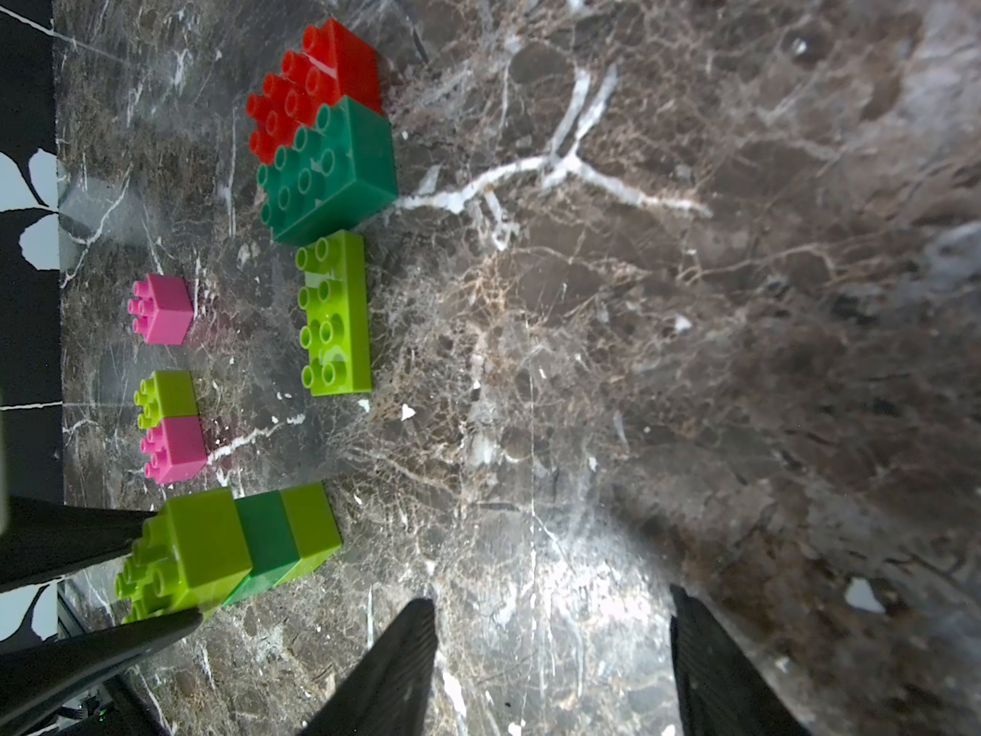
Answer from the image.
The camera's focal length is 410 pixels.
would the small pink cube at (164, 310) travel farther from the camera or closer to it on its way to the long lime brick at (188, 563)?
Closer.
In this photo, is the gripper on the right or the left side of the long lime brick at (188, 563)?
Right.
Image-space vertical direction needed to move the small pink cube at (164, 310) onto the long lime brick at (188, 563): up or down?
Down.
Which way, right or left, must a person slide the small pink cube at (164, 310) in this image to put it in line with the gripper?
Right.
